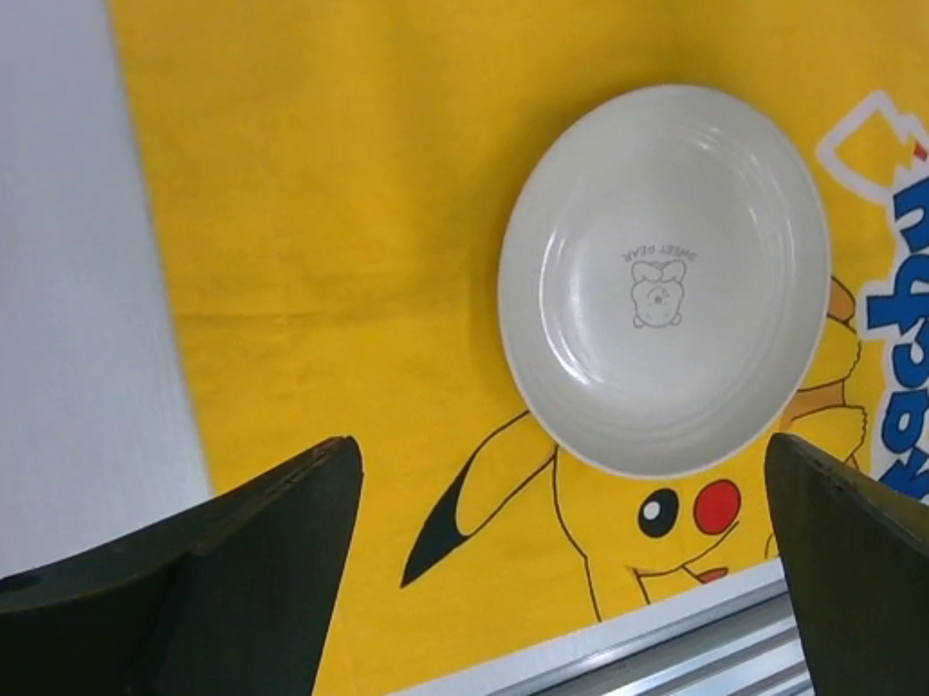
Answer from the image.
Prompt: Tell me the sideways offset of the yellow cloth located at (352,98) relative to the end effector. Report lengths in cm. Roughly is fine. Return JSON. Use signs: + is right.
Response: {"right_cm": -9}

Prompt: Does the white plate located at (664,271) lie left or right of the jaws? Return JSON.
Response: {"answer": "right"}

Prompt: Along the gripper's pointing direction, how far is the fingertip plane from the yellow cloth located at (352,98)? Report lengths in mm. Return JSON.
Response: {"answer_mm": 198}

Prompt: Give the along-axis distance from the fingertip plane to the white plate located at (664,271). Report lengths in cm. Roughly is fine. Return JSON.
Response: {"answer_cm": 20}

